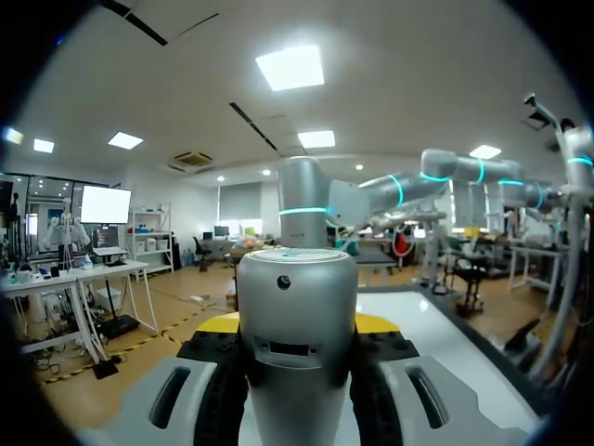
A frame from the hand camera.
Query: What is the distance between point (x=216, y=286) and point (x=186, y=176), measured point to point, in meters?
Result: 3.21
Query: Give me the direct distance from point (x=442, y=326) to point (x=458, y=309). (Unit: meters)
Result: 1.98
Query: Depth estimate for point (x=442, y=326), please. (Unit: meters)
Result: 0.41
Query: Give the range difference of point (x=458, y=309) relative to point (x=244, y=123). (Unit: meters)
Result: -0.92
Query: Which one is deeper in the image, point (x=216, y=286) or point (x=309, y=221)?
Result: point (x=216, y=286)
